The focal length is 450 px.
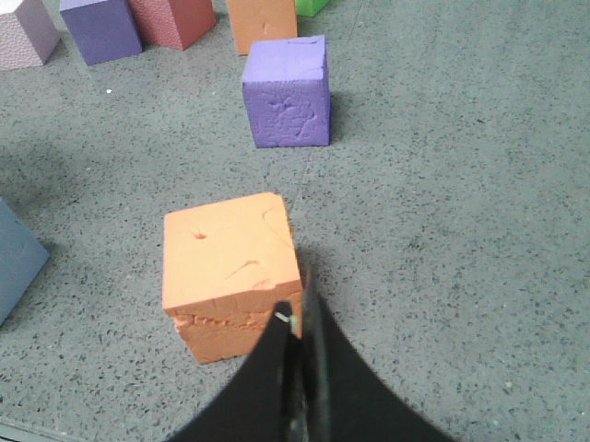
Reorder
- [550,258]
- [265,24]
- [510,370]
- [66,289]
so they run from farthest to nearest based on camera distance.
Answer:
[265,24], [66,289], [550,258], [510,370]

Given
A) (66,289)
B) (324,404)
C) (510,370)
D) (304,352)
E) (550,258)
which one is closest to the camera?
(324,404)

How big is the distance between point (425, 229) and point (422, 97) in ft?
0.47

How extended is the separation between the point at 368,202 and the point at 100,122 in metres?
0.26

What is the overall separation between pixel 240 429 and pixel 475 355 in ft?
0.66

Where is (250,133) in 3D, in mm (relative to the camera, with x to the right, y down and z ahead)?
(-35, -64, 377)

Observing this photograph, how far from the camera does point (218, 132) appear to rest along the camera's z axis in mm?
383

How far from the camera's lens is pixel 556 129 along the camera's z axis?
1.105ft

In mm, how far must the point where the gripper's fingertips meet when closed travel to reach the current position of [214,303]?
98

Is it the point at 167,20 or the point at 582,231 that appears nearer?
the point at 582,231

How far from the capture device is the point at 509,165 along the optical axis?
318 mm

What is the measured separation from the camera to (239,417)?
6.7cm

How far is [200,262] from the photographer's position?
0.712 feet

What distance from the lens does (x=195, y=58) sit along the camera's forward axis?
1.539 ft

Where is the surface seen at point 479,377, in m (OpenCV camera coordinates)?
(0.092, 0.082, 0.225)

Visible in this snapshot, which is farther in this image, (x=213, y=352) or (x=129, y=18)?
(x=129, y=18)

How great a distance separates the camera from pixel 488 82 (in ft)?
1.26

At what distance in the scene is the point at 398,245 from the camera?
0.928ft

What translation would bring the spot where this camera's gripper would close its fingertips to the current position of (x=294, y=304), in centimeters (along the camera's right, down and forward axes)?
(-0.2, 1.3, 10.1)

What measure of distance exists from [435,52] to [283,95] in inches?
7.26

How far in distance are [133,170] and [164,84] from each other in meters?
0.12

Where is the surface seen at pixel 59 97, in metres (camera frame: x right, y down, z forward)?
(-0.228, -0.111, 0.449)

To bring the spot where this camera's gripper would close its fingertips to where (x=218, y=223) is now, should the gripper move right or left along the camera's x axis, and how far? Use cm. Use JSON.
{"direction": "left", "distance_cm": 4.1}

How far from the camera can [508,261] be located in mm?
267

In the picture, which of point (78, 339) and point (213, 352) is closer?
point (213, 352)

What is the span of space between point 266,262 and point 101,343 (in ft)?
0.39

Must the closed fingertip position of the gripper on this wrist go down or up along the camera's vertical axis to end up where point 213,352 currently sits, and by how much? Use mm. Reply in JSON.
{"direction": "down", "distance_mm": 42}
